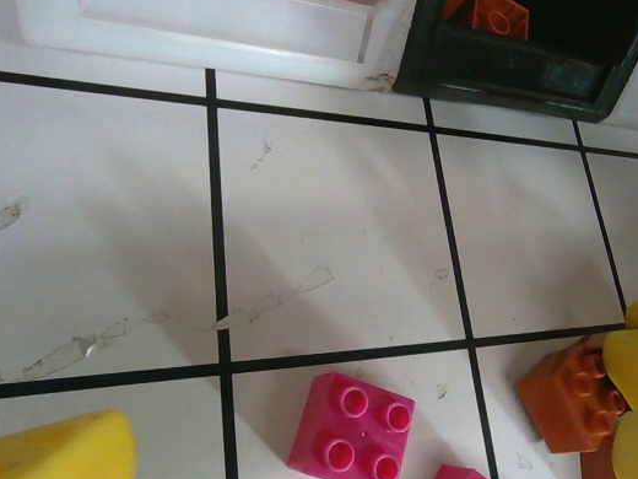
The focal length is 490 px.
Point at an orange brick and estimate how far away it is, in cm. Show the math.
Position in the image: (573, 391)
Endpoints: (532, 422), (610, 383)
Span in the image = sqrt((610 - 532)^2 + (422 - 383)^2) = 87 px
Actual span ≈ 3.5 cm
Depth = focal length * actual span / span in the image = 490 * 3.5 / 87 = 19.7 cm
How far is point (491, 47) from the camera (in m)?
0.20
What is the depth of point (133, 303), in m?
0.15
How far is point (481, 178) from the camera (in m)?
0.23
